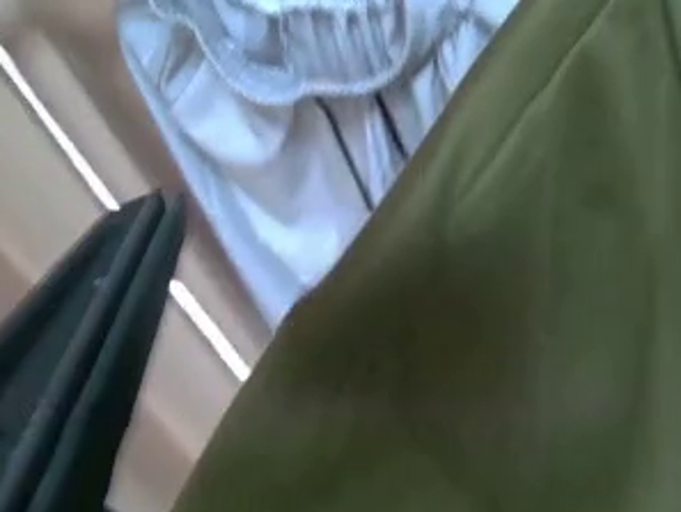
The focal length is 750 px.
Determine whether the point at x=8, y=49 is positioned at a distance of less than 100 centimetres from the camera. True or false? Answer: true
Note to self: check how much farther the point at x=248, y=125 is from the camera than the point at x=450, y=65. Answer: 16.8 centimetres
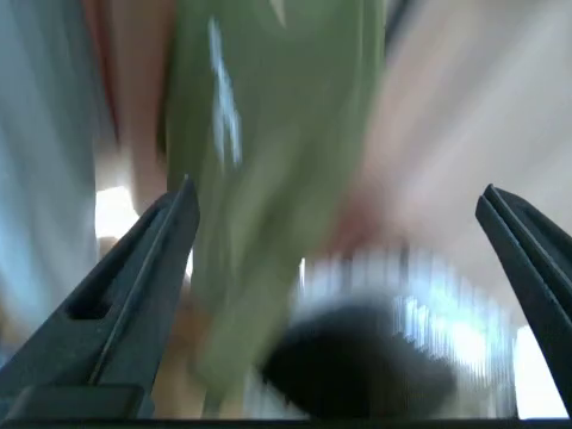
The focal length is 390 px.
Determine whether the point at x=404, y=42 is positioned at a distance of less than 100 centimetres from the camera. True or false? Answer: true
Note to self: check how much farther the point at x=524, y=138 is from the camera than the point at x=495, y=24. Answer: 14.1 centimetres
